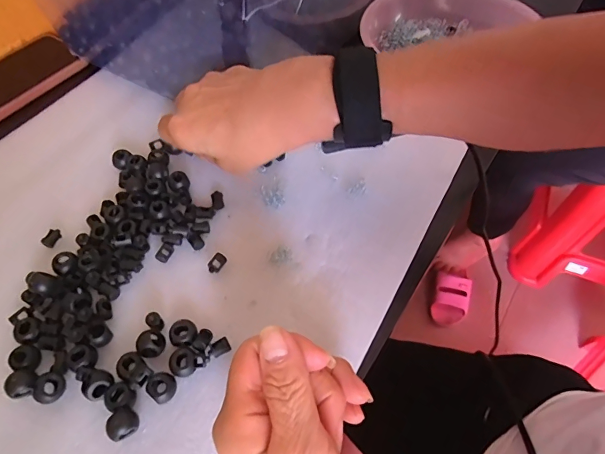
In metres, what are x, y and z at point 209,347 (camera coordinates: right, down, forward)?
(-0.060, 0.078, 0.270)

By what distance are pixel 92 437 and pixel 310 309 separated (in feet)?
0.503

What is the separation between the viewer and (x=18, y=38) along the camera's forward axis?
1.545 feet

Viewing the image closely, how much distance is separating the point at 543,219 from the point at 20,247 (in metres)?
1.138

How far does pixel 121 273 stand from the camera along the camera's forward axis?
0.301m

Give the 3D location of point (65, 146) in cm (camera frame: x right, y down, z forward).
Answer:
(-21.3, -7.2, 37.7)

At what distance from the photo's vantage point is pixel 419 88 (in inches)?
9.25

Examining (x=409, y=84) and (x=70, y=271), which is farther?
(x=70, y=271)

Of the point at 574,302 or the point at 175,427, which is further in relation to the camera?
the point at 574,302

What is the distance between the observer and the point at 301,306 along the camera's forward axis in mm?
296

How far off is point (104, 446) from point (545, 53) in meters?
0.327

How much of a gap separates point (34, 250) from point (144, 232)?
8.6 cm

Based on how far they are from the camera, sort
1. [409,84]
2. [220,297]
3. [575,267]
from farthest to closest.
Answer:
[575,267] → [220,297] → [409,84]

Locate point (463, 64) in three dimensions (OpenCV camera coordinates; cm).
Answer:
(8.7, -8.8, 22.6)

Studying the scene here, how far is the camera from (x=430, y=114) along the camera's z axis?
0.244 meters

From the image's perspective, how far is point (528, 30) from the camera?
0.217 m

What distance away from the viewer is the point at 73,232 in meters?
0.320

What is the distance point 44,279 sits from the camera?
11.21 inches

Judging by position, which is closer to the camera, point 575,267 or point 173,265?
point 173,265

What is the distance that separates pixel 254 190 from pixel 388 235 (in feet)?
0.377

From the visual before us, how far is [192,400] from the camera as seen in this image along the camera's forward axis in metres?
0.258

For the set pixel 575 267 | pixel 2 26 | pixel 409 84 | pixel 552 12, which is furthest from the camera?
pixel 575 267

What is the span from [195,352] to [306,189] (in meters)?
0.157
